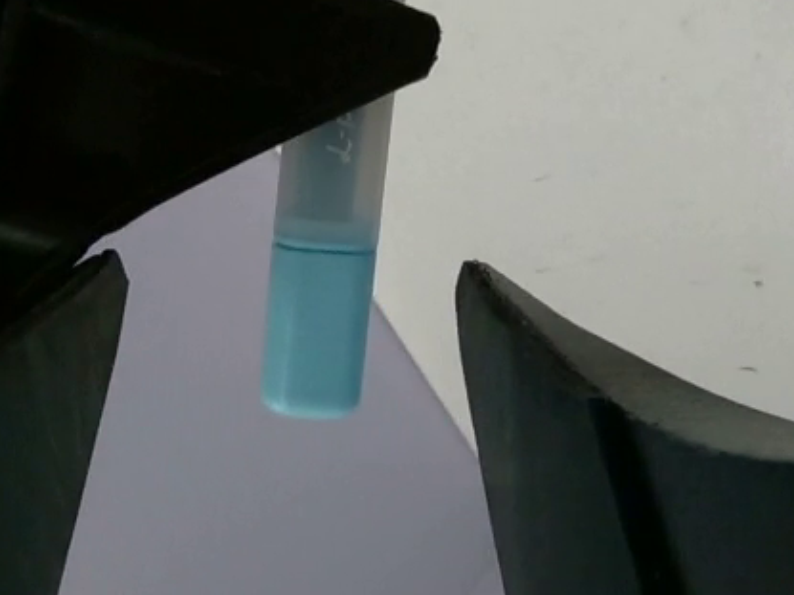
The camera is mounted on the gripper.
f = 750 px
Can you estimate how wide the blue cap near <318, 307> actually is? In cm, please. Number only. 2.2
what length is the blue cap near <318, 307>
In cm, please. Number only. 3.9
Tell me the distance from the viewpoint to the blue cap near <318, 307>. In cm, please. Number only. 16.4
